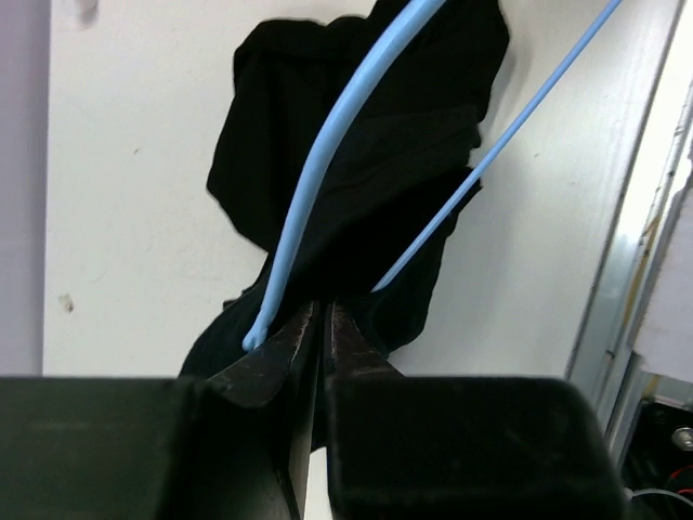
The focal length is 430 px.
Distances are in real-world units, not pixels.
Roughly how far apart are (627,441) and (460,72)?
0.38 m

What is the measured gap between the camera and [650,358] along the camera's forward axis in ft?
1.16

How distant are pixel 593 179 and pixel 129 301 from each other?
56.1 centimetres

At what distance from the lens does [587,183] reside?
13.93 inches

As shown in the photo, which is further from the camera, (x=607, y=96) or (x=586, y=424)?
(x=607, y=96)

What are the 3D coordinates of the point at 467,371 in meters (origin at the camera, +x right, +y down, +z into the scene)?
(0.126, 0.104, 0.414)

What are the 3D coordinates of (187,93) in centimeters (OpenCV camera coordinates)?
(-17.7, -20.0, 49.6)

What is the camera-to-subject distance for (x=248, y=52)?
414 millimetres

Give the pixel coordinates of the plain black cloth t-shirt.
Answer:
[368,142]

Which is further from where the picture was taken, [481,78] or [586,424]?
[481,78]

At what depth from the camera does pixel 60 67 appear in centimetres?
56.9

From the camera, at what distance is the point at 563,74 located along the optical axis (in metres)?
0.35

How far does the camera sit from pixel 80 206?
59.0cm

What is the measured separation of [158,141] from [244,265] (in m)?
0.19

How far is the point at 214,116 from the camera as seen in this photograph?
1.595 ft

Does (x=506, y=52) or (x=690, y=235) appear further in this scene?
(x=506, y=52)

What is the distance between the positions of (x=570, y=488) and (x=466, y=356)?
1.328 feet

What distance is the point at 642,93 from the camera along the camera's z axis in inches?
13.05
